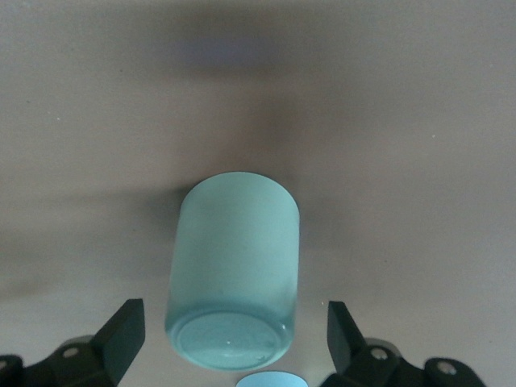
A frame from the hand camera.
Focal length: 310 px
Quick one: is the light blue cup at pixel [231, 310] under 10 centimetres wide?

Yes.

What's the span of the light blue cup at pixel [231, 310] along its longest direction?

10.0 centimetres.

